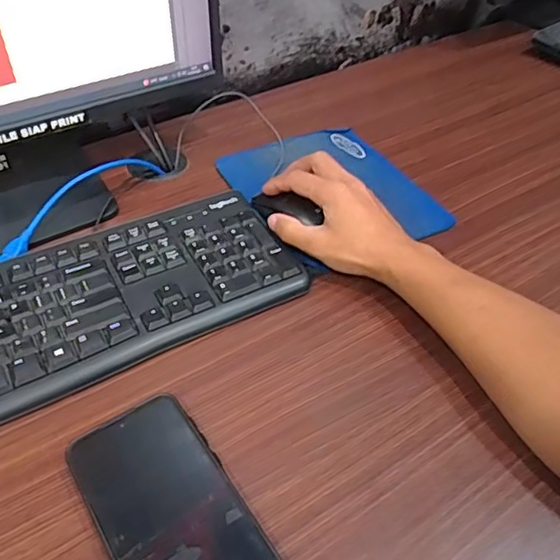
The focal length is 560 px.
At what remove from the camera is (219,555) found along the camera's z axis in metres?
0.321

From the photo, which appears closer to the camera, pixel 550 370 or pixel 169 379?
pixel 550 370

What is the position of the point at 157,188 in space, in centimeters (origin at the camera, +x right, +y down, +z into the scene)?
(-13.1, -9.8, 59.3)

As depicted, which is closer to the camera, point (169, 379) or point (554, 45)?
point (169, 379)

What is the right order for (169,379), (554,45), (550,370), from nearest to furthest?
(550,370), (169,379), (554,45)

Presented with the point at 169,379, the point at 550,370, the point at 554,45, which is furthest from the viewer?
the point at 554,45

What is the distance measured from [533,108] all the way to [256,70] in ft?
1.204

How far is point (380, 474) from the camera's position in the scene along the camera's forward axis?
14.59 inches

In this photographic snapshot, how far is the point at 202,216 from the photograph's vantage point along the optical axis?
52.8 centimetres

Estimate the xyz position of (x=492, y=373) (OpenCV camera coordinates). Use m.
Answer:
(0.146, 0.064, 0.395)

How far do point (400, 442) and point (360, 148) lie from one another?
0.369 m

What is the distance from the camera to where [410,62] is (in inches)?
34.17

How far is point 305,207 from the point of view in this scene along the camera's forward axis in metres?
0.508

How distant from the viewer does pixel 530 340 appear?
0.379m

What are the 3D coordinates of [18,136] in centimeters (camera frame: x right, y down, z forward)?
(-24.3, -13.4, 51.2)

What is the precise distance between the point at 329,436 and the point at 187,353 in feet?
0.405

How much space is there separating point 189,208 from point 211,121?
0.198 meters

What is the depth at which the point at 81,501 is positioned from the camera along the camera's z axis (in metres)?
0.352

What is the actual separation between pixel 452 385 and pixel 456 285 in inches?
2.94

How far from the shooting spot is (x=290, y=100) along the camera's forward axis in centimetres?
81.0

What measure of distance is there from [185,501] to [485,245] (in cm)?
40.2

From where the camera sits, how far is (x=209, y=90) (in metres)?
0.749
